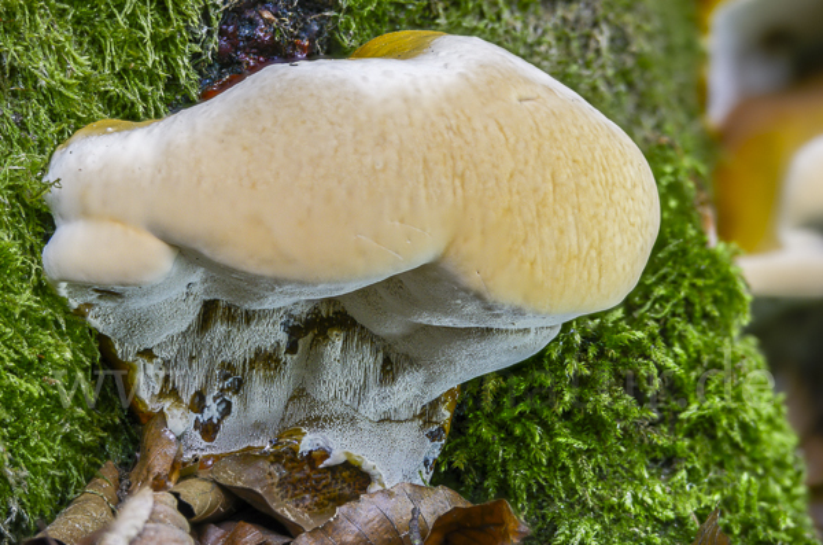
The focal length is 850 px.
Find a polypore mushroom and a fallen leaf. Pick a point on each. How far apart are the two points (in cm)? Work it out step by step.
Polypore mushroom: at (350, 240), depth ≈ 16.5 cm
Fallen leaf: at (291, 485), depth ≈ 22.8 cm
Gap across the image ≈ 6.7 cm
Depth gap = 22.8 - 16.5 = 6.3 cm
Straight-line distance = √(gap across the image² + depth gap²) = √(6.7² + 6.3²) = 9.2 cm
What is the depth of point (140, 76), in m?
0.222
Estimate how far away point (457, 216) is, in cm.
17.2
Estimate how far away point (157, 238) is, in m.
0.166
